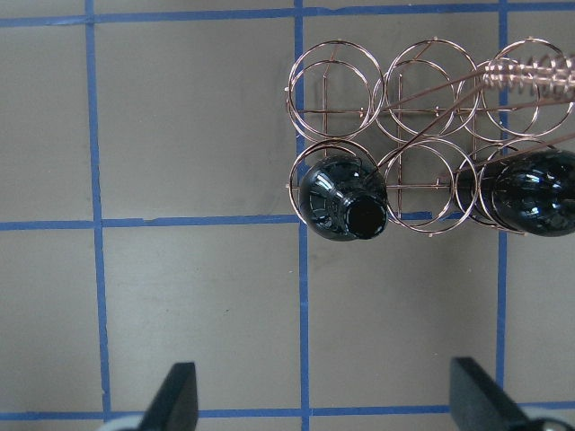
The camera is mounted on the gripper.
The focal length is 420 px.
The actual distance between the point at [369, 76] and the point at [9, 227] is close to 46.3 cm.
The picture puts the point at [121, 302] at a depth of 50.1 cm.
The real-world distance between the point at [304, 365] and the point at [430, 239] is approximately 21.6 cm.
The real-world distance between the point at [121, 302] and the point at [49, 226] is approximately 12.4 cm.
In this image, the depth of the point at [49, 226] is roughly 49.5 cm.
Looking through the camera, the point at [430, 239] is about 49.3 cm away.
Relative to the camera, the point at [369, 76] sits at a depth of 47.9 cm.
